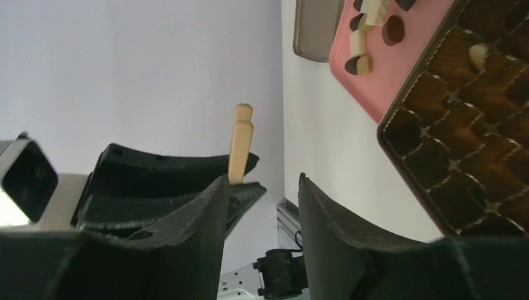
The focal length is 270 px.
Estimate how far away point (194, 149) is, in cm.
76.4
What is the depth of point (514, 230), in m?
0.19
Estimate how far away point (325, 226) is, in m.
0.09
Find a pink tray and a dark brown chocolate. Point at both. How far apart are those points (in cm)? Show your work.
Pink tray: pixel (373, 89), depth ≈ 39.7 cm
Dark brown chocolate: pixel (393, 32), depth ≈ 33.4 cm
Gap across the image ≈ 5.6 cm
Depth gap = 39.7 − 33.4 = 6.3 cm
Straight-line distance = √(gap across the image² + depth gap²) = √(5.6² + 6.3²) = 8.4 cm
